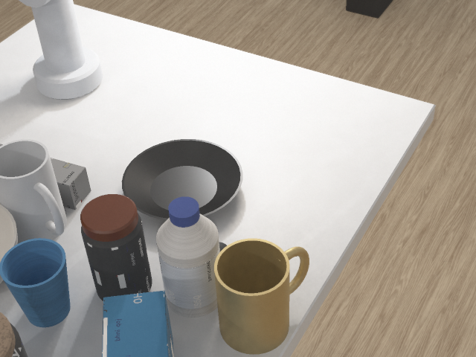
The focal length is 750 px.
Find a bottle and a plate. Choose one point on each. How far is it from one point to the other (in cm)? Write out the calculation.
Bottle: pixel (188, 259), depth ≈ 73.7 cm
Plate: pixel (182, 176), depth ≈ 96.1 cm
Difference in the image plane ≈ 8.5 cm
Depth difference = 96.1 - 73.7 = 22.4 cm
Straight-line distance = √(difference in the image plane² + depth difference²) = √(8.5² + 22.4²) = 24.0 cm
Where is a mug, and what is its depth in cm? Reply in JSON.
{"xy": [30, 190], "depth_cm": 83.3}
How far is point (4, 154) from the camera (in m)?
0.863
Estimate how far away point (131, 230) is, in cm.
74.9
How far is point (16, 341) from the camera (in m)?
0.668
